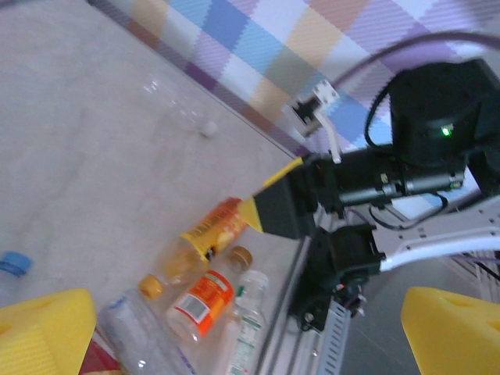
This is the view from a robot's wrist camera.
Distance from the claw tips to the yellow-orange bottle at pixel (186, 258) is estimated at 35.2 cm.
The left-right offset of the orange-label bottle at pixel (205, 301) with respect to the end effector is 5.1 cm left.
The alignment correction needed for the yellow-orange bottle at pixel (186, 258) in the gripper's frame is 8.3 cm left and 20.3 cm down.
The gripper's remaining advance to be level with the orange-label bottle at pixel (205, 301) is 22.2 cm.
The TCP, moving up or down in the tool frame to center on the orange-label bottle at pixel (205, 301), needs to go 23.0 cm down.
